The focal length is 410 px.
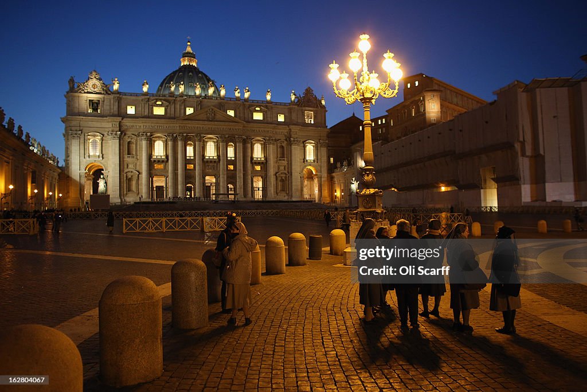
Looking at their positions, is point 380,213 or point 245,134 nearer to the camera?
point 380,213

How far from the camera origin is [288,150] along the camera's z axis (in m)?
73.8

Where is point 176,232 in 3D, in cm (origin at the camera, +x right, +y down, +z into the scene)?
(-712, 220, 2519)

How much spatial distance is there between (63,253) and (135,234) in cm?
933

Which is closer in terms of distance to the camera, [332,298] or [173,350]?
[173,350]

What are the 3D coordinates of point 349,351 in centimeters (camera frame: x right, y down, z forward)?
(65, 179, 477)

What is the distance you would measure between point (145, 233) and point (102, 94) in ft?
164

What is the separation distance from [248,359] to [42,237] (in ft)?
66.4

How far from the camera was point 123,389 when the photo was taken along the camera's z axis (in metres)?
3.83

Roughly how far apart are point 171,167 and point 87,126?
13766mm

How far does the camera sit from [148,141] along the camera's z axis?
65.9 meters

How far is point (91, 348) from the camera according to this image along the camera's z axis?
4.90 meters

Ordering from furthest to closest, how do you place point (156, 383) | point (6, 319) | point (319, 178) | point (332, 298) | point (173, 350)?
point (319, 178)
point (332, 298)
point (6, 319)
point (173, 350)
point (156, 383)

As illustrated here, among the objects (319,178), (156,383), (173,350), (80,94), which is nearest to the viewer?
(156,383)

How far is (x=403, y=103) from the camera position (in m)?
64.0

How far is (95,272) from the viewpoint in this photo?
9984mm

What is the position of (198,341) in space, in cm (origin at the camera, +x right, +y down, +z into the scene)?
(-117, 180, 511)

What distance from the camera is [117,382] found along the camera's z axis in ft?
12.7

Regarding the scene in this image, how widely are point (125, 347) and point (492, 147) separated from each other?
127 ft

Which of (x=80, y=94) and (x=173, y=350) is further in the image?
(x=80, y=94)

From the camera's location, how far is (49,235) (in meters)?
22.7

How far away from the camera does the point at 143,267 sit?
35.0 feet

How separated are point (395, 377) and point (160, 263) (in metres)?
8.81
